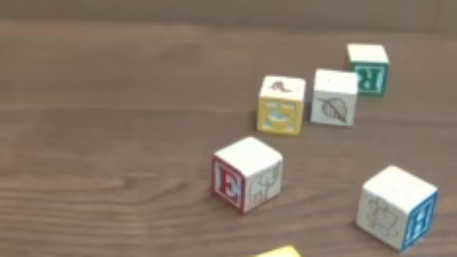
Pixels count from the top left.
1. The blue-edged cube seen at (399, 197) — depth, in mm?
Estimated at 341mm.
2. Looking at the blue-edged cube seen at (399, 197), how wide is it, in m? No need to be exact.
About 0.04m across.
